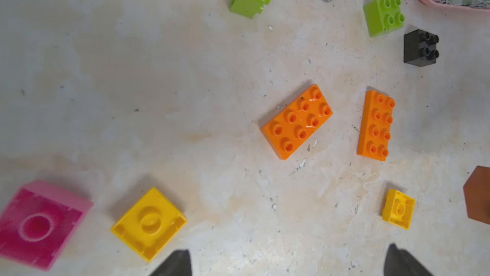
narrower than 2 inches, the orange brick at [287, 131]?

yes

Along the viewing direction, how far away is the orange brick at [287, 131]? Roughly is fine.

8 inches

